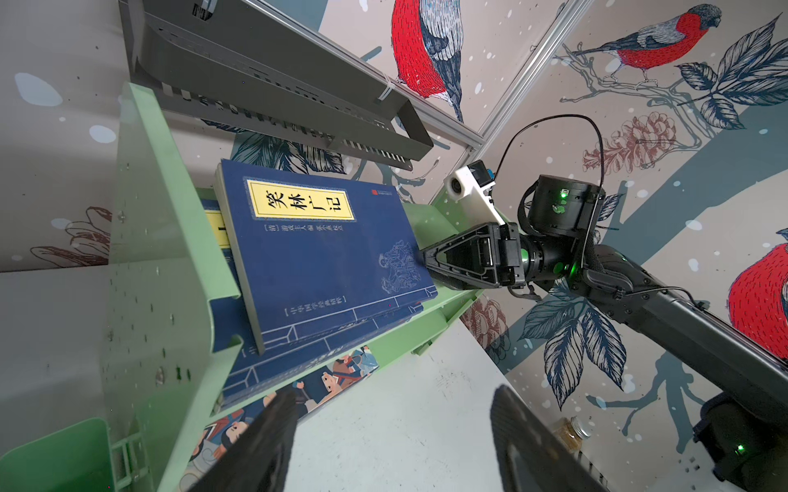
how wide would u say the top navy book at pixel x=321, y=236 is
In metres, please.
Roughly 0.131 metres
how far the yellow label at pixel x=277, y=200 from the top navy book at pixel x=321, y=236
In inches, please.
Roughly 1.7 inches
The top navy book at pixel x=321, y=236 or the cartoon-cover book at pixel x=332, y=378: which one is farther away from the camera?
The cartoon-cover book
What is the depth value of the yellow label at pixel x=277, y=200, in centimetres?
Roughly 21.9 centimetres
